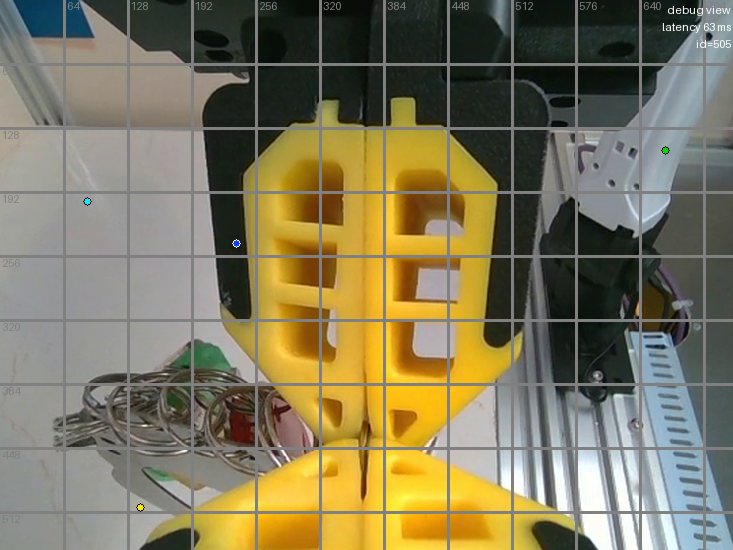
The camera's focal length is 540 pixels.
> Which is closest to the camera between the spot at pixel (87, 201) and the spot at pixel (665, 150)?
spot at pixel (665, 150)
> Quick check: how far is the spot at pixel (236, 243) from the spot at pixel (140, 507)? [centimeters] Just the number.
44.0
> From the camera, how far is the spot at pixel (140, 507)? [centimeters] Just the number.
44.1
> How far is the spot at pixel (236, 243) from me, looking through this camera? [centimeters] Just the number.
8.7
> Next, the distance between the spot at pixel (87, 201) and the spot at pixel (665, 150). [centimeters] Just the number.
66.7
